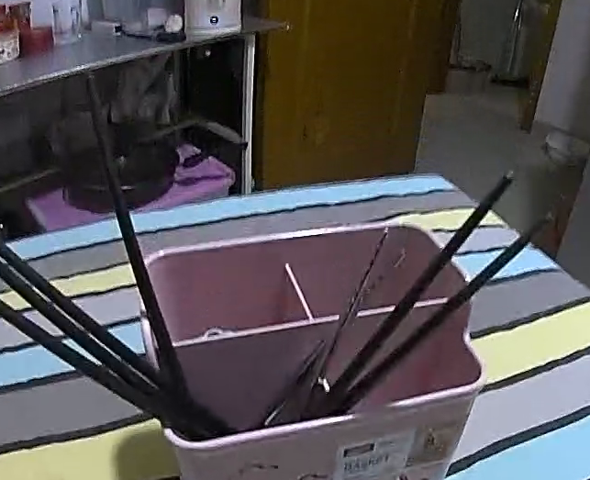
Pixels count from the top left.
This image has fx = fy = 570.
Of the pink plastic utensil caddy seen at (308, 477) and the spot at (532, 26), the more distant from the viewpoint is the spot at (532, 26).
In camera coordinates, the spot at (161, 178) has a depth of 4.7 ft.
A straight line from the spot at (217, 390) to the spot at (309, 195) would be 1.4 ft long.
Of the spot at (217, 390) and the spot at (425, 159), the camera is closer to the spot at (217, 390).
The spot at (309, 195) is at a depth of 2.1 ft.
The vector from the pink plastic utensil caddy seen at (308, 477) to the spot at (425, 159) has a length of 7.9 ft.
